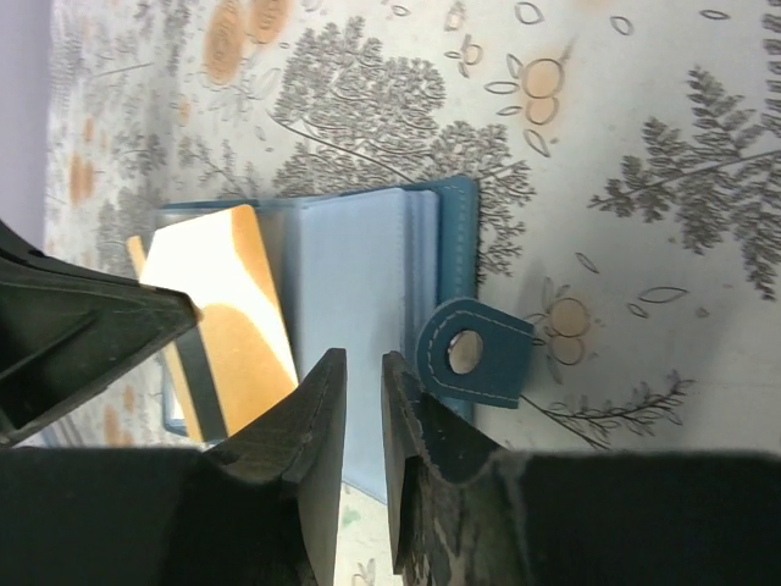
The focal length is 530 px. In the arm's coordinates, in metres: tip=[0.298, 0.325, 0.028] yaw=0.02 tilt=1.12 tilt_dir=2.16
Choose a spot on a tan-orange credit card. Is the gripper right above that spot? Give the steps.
Tan-orange credit card: pixel (208, 256)
Spot straight below the gripper: (420, 356)
Error right in the picture ≈ -0.075 m
Error up in the picture ≈ 0.034 m
Picture right, in the arm's axes = (cos(yaw), sin(yaw)) = (cos(0.02), sin(0.02)) = (1.000, 0.020)
Picture up, in the arm's axes = (-sin(yaw), cos(yaw)) = (-0.020, 1.000)
Move = error right · picture right + error up · picture up = -0.075 · (1.000, 0.020) + 0.034 · (-0.020, 1.000) = (-0.076, 0.033) m
Target = tip + move = (0.298, 0.325) + (-0.076, 0.033) = (0.222, 0.358) m
Length of the move = √((-0.076)² + 0.033²) = 0.083 m
Lined up (within 0.02 m)? 0.083 ≥ 0.02, so no
